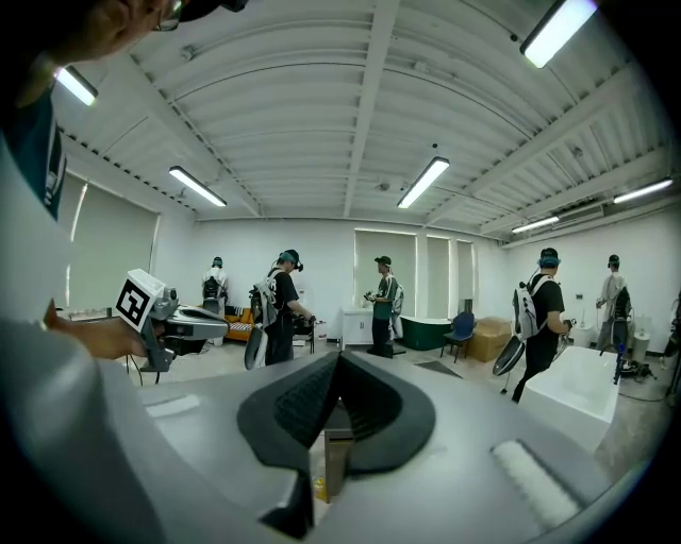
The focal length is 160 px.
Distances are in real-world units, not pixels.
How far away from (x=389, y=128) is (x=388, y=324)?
262.5 centimetres

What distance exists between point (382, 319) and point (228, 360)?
8.414ft

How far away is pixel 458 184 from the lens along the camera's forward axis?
2.112 metres

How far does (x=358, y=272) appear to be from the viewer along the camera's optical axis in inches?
143.50

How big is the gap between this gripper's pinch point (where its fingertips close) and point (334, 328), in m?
3.523

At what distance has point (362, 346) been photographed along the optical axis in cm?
314.0

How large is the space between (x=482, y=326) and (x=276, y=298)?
363.4 centimetres

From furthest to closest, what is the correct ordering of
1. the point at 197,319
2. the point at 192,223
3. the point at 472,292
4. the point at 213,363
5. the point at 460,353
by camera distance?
the point at 472,292 > the point at 192,223 > the point at 460,353 > the point at 213,363 > the point at 197,319

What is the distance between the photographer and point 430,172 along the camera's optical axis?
5.038 ft

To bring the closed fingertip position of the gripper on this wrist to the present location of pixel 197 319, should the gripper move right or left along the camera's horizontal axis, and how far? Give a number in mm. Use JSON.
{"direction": "left", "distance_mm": 246}

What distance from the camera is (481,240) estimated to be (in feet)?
12.337

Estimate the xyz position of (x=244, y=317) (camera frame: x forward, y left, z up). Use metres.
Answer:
(3.089, 2.036, -0.942)

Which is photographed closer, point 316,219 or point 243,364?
point 243,364

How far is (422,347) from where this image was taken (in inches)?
116.63

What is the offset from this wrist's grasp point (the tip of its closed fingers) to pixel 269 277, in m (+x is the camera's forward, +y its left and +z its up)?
(1.448, 0.700, 0.005)

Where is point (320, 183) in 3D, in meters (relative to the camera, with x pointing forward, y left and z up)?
(2.516, 0.319, 1.527)

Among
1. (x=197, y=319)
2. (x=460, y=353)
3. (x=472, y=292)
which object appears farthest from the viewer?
(x=472, y=292)

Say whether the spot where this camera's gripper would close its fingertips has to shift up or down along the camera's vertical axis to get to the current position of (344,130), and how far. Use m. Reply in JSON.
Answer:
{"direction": "up", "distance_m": 1.620}

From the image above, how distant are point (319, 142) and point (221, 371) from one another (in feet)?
10.740

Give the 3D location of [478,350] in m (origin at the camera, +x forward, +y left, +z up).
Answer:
(2.249, -2.545, -1.417)

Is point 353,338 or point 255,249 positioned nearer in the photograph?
point 353,338

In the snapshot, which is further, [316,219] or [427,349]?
[316,219]

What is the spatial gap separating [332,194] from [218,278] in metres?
2.664

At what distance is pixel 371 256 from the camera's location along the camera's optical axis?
12.154ft

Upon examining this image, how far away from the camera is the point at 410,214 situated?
3.474 meters

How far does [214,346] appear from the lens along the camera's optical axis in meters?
2.447

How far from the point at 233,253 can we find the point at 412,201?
153.33 inches
